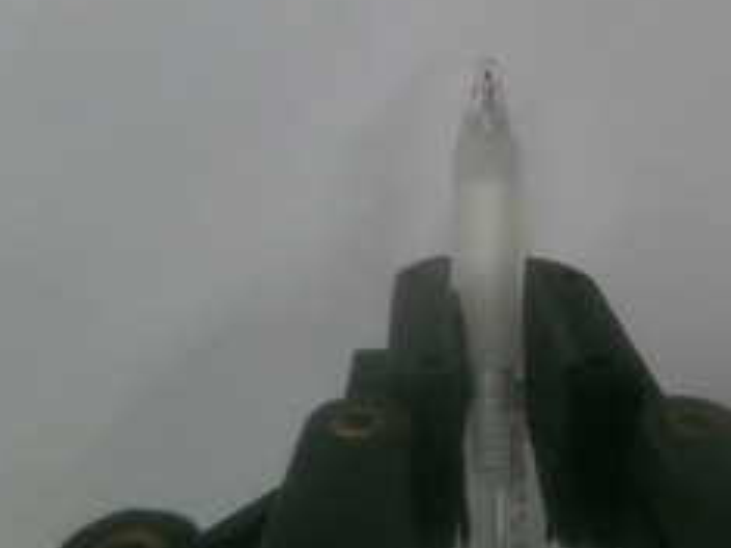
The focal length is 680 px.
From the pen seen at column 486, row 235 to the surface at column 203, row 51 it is 92 millimetres.
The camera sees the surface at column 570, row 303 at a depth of 86 millimetres.
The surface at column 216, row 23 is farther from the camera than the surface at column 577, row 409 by 84 millimetres.
